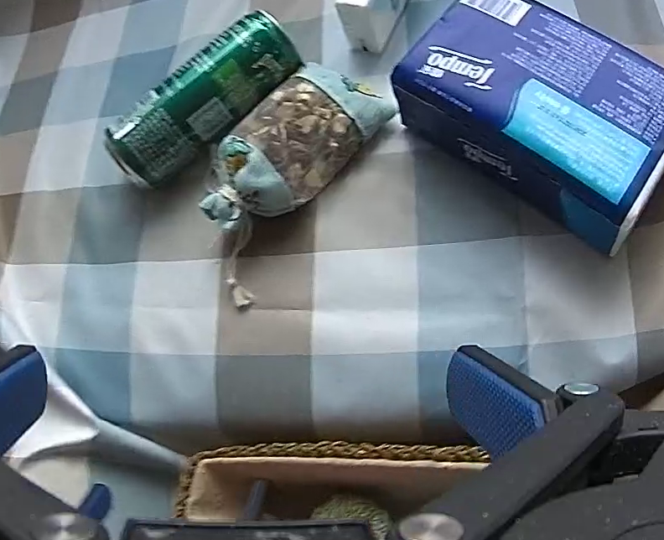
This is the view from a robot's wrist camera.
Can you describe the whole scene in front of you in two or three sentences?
A checked cloth in blue, white and brownish grey covers the surface, with a green can, a small tied pouch with a see-through panel, and a dark blue Tempo package lying on it. Part of a white object shows at the top edge. At the bottom, blue-padded gripper fingers are in view above a container with a braided rim.

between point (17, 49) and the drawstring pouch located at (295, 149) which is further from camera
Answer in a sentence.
Given point (17, 49) and the drawstring pouch located at (295, 149), the farther one from the lens is point (17, 49).

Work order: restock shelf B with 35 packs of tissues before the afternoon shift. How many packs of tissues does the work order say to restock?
The work order says to restock 35 packs of tissues.

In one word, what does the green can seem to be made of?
Metal

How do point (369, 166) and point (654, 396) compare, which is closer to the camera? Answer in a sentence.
Comparing point (369, 166) with point (654, 396), the nearer to the camera is point (654, 396).

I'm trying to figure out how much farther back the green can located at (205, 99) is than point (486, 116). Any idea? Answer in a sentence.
Measured from the camera, the green can located at (205, 99) sits behind point (486, 116) by 7.3 centimetres.

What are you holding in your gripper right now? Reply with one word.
Nothing

